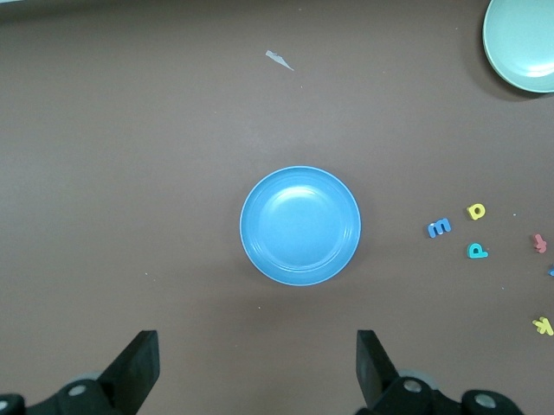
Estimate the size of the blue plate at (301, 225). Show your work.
Physical size: about 19.7 cm
Edges: (257, 268), (342, 183)
Size in the image = sqrt((342 - 257)^2 + (268 - 183)^2) = 120 px
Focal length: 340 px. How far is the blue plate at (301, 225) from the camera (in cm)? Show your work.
Depth = focal length * physical size / size in the image = 340 * 19.7 / 120 = 55.8 cm
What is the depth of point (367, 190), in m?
0.567
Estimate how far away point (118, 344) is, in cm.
59.2
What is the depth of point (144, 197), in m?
0.573
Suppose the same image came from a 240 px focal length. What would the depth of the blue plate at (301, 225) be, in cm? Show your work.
Depth = focal length * physical size / size in the image = 240 * 19.7 / 120 = 39.4 cm
